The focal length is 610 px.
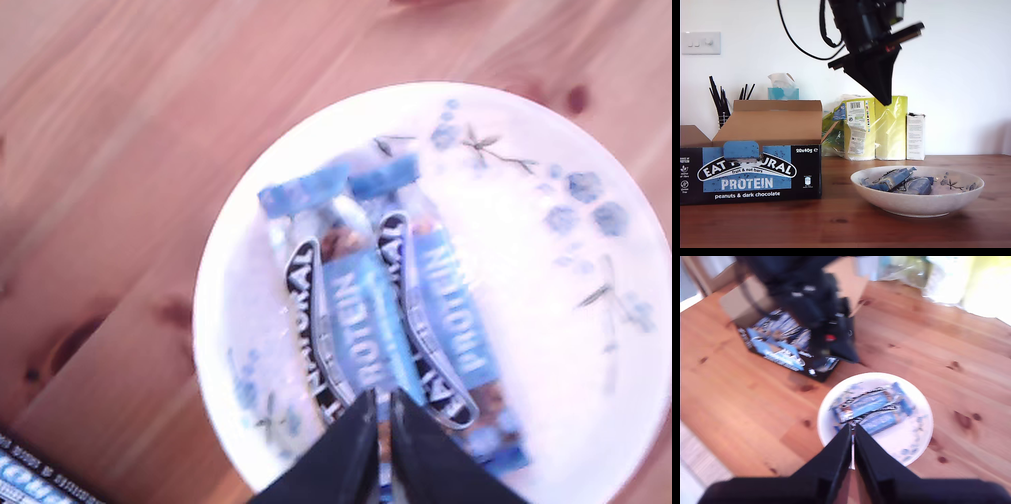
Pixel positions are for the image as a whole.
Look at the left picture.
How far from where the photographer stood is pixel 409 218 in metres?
0.257

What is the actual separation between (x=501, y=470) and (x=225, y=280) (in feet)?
0.453

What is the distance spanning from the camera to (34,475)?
0.819ft

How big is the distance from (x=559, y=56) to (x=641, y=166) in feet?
0.213

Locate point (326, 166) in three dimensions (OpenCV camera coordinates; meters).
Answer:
(-0.004, -0.037, 0.270)

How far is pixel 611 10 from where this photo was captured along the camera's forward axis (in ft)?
0.970

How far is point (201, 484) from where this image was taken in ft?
0.897

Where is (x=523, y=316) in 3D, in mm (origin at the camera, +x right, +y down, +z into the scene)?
(84, 29, 271)

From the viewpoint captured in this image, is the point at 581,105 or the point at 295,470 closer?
the point at 295,470

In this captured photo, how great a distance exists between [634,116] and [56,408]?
0.299 metres

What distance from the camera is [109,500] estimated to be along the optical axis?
266 mm

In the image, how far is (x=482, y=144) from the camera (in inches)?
10.69

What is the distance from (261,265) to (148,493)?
0.372ft

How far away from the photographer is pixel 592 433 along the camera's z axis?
0.828ft

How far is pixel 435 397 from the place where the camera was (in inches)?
9.75

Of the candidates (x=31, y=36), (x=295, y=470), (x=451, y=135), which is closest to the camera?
(x=295, y=470)

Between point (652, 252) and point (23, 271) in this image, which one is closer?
point (652, 252)
